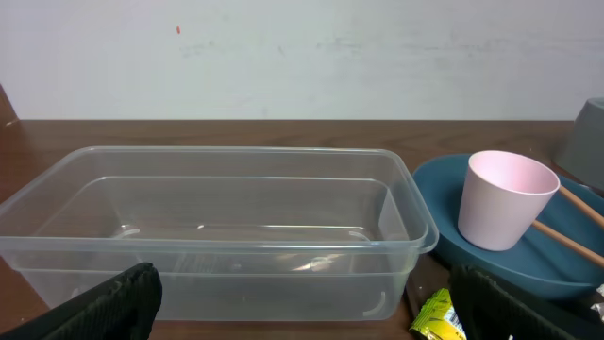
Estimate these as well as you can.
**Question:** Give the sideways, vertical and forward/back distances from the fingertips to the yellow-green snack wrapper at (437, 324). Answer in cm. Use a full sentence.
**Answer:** Using the gripper's own axes, the move from the fingertips to the yellow-green snack wrapper at (437, 324) is 9.9 cm right, 12.9 cm down and 8.1 cm forward.

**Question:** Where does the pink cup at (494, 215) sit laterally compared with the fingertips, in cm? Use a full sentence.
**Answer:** Lining my fingers up with the pink cup at (494, 215) takes a sideways move of 17.7 cm right.

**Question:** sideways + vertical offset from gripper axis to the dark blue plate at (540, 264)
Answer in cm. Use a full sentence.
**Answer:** To line the gripper up with the dark blue plate at (540, 264) in its own frame, it should move 23.4 cm right and 14.3 cm down.

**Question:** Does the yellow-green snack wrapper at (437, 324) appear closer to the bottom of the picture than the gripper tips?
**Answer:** Yes.

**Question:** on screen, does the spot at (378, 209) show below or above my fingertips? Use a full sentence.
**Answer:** In the image, the spot at (378, 209) is above the fingertips.

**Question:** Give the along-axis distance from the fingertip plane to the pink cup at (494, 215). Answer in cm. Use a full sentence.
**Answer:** For the fingertips to be even with the pink cup at (494, 215), the arm must advance 16.6 cm.

